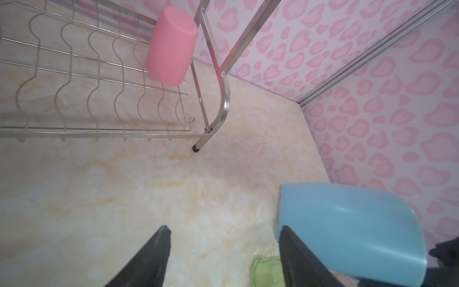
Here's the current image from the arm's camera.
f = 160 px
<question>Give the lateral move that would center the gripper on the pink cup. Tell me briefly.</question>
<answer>I'd say 7.7 centimeters to the left.</answer>
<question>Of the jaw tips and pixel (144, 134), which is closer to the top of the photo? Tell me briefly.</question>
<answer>Pixel (144, 134) is nearer the top of the photo than the jaw tips.</answer>
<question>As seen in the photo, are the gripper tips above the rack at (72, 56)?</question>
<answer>No.</answer>
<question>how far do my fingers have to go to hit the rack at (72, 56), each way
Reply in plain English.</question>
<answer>27.7 centimeters to the left, 9.0 centimeters up and 27.8 centimeters forward, gripper frame.</answer>
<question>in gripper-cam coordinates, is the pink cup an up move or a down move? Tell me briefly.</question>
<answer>Nudge it up.</answer>
